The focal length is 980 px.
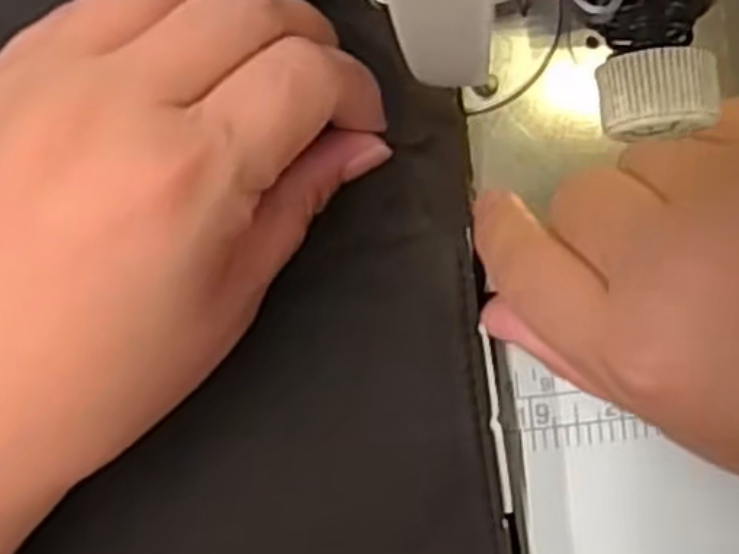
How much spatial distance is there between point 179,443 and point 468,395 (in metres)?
0.076

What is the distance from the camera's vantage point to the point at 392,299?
272mm

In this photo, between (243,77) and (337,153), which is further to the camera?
(337,153)

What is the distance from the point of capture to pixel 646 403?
0.197m

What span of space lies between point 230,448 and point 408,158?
90mm

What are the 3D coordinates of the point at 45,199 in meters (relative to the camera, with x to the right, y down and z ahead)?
(-0.066, -0.017, 0.226)

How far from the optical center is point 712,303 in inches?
7.44

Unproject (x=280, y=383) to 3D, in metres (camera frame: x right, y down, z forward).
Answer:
(-0.022, 0.028, 0.274)

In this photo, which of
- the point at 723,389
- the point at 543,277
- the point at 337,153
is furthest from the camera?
the point at 337,153

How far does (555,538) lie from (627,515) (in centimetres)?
2.1

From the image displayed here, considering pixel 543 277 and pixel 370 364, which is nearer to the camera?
pixel 543 277

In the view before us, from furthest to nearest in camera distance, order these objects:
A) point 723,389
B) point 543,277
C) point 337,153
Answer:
1. point 337,153
2. point 543,277
3. point 723,389

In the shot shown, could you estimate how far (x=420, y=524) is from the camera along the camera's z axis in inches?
10.40

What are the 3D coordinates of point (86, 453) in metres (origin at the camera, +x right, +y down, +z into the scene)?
(-0.063, 0.040, 0.246)

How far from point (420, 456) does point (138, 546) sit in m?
0.075

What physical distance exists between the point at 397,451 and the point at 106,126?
10.9cm

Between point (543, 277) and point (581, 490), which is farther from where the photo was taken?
point (581, 490)

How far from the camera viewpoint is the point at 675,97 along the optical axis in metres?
0.145

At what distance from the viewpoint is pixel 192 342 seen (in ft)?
0.791

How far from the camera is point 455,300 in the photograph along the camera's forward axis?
0.267 m

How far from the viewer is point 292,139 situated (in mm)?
232

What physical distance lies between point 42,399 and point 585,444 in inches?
5.32

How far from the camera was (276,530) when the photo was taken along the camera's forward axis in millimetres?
273
